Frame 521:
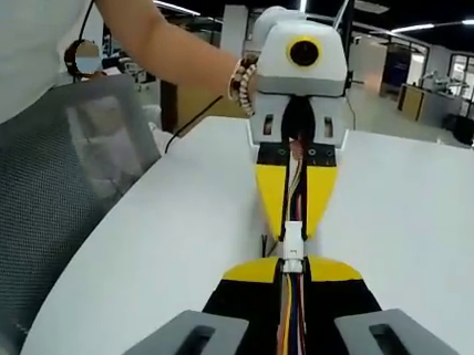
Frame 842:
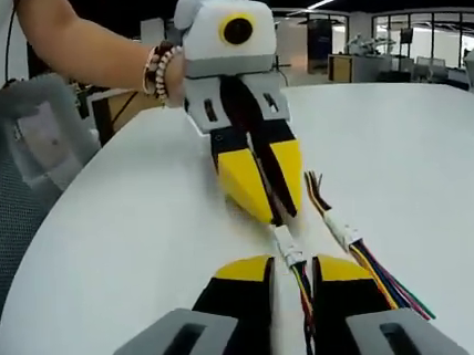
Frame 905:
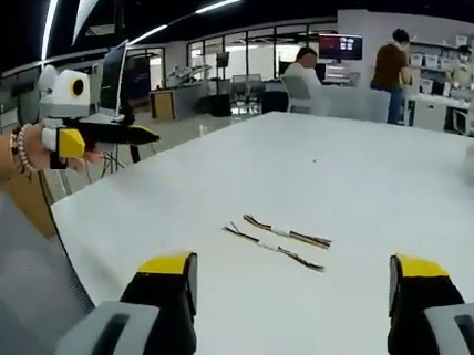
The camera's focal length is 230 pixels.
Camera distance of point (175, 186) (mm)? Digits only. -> 558
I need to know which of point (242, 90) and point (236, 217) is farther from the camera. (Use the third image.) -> point (242, 90)
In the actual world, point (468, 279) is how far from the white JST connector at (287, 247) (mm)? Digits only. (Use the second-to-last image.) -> 117
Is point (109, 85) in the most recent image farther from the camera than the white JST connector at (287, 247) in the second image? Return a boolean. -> true
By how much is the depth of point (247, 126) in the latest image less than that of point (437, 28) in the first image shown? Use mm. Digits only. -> 2196
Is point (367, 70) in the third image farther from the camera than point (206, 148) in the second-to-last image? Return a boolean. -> true
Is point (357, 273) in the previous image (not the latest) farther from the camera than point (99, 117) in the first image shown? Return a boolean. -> false
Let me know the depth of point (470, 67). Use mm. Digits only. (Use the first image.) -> 3078
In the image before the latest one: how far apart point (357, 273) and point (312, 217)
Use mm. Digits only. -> 80
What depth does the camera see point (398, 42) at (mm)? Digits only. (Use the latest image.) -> 1717
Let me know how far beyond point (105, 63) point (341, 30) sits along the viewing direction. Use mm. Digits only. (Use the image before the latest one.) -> 4531
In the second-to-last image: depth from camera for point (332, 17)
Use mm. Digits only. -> 4666
